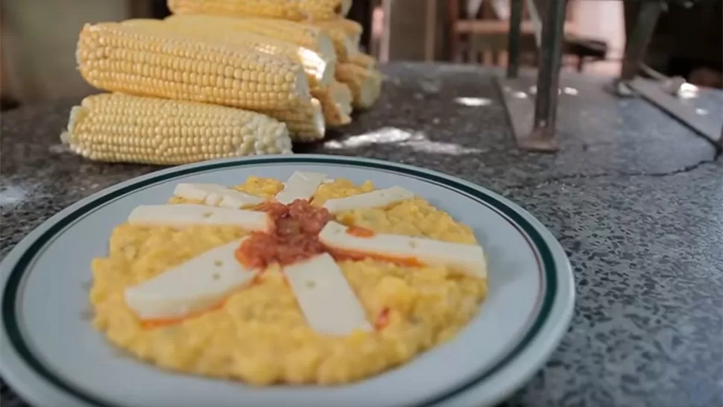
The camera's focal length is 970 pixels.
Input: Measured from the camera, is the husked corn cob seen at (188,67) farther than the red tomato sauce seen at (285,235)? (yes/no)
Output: yes
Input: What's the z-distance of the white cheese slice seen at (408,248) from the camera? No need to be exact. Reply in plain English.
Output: By my estimate, the white cheese slice seen at (408,248) is 0.45m from the camera.
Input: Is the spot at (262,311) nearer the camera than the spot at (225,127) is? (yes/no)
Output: yes
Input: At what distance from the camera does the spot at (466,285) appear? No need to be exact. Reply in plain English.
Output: The camera is separated from the spot at (466,285) by 0.43m.
